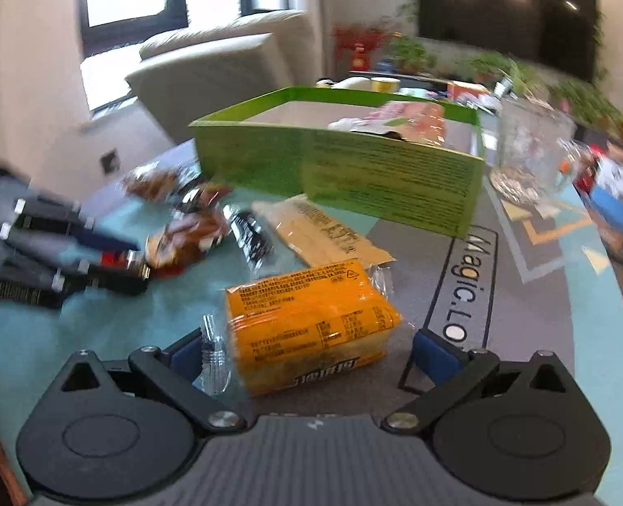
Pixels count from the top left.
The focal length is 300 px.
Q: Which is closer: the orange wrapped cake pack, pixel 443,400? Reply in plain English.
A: When the orange wrapped cake pack and pixel 443,400 are compared by distance to the camera, the closer is pixel 443,400.
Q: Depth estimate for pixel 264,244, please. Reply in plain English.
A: The photo places pixel 264,244 at a depth of 0.203m.
